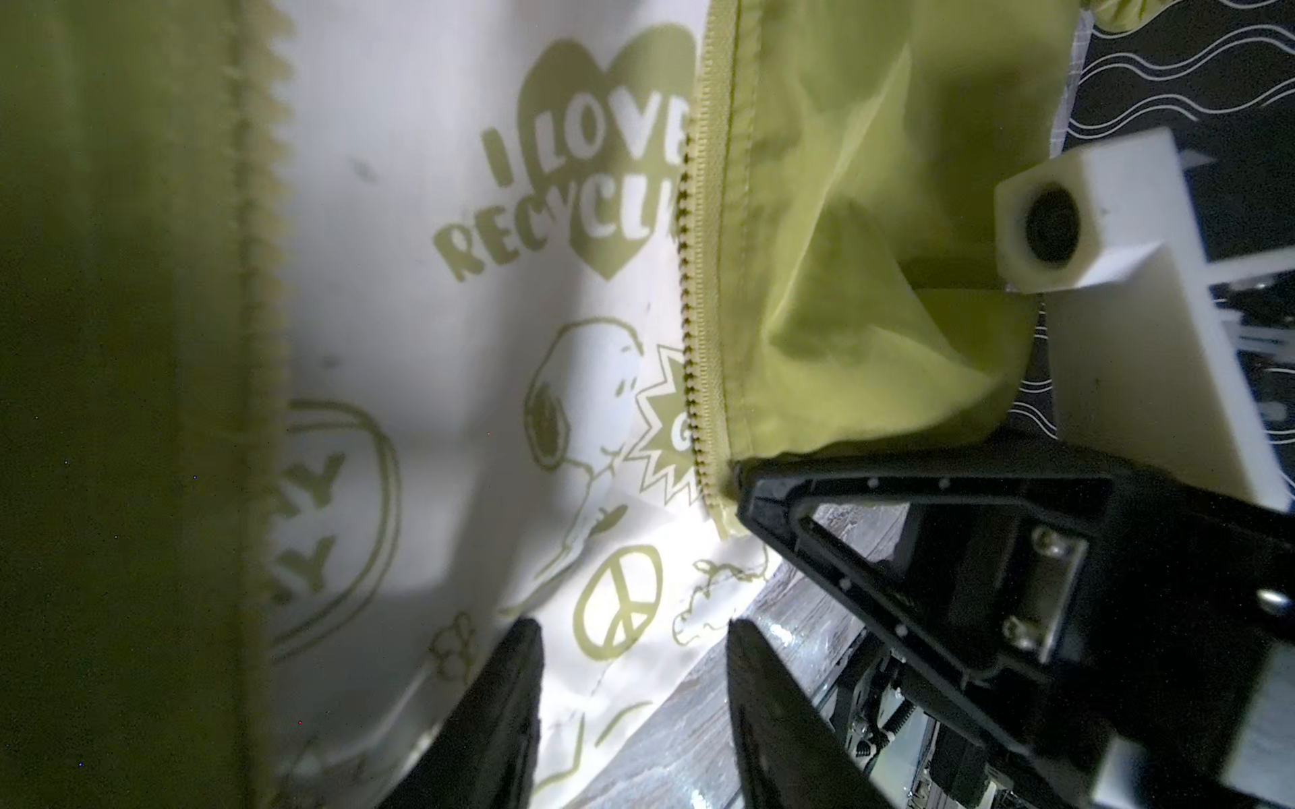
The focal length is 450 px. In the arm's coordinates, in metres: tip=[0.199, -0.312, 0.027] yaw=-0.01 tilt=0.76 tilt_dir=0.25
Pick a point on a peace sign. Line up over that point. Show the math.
Peace sign: pixel (616, 602)
Spot straight below the gripper: (579, 593)
Gap right in the picture ≈ 0.011 m
Gap up in the picture ≈ -0.008 m
Picture right, in the arm's axes = (cos(yaw), sin(yaw)) = (cos(-0.01), sin(-0.01)) = (1.000, -0.010)
Picture up, in the arm's axes = (-sin(yaw), cos(yaw)) = (0.010, 1.000)
Move = gap right × picture right + gap up × picture up = 0.011 × (1.000, -0.010) + (-0.008) × (0.010, 1.000) = (0.011, -0.008) m
Target = tip + move = (0.199, -0.312) + (0.011, -0.008) = (0.210, -0.320) m
Length of the move = √(0.011² + (-0.008)²) = 0.014 m
Lined up already (within 0.02 m)? 0.014 < 0.02, so yes
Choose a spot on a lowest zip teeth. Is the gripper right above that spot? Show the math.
Lowest zip teeth: pixel (703, 392)
Spot straight below the gripper: (579, 593)
Gap right in the picture ≈ 0.036 m
Gap up in the picture ≈ 0.041 m
Picture right, in the arm's axes = (cos(yaw), sin(yaw)) = (cos(-0.01), sin(-0.01)) = (1.000, -0.010)
Picture up, in the arm's axes = (-sin(yaw), cos(yaw)) = (0.010, 1.000)
Move = gap right × picture right + gap up × picture up = 0.036 × (1.000, -0.010) + 0.041 × (0.010, 1.000) = (0.036, 0.041) m
Target = tip + move = (0.199, -0.312) + (0.036, 0.041) = (0.235, -0.271) m
Length of the move = √(0.036² + 0.041²) = 0.055 m
Lined up (within 0.02 m)? 0.055 ≥ 0.02, so no
